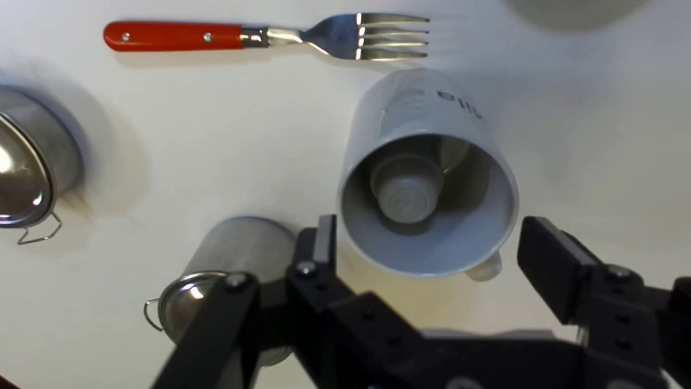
[request] Tell me how far into the scene the red handle at (176, 36) sits, measured from the camera. (in centimeters) Round it.
[reply] 25
[request] Judging by depth only, is the salt cellar at (408, 198) nearer to the viewer than the point at (168, 227)?
[reply] Yes
[request] How far away from the viewer does the point at (344, 64) sit, in centimeters? Round it.
[reply] 26
